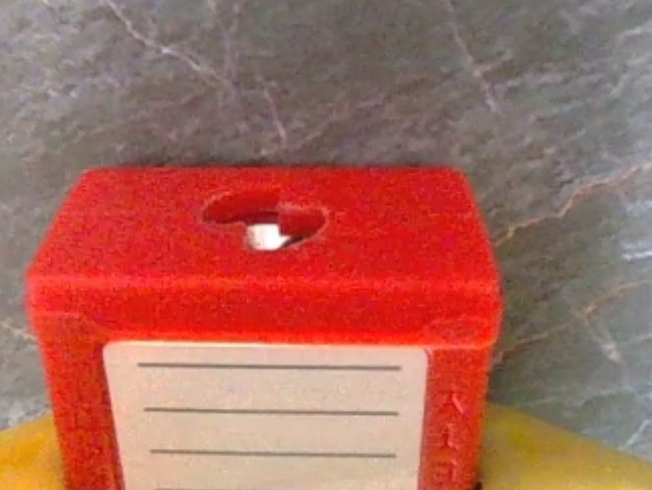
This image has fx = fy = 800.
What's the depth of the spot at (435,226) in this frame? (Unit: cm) 7.0 cm
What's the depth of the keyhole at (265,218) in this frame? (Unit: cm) 7.5 cm
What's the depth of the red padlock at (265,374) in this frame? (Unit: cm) 6.7 cm
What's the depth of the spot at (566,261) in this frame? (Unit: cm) 8.4 cm
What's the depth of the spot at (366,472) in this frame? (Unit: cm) 7.2 cm
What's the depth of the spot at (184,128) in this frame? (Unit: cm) 7.8 cm
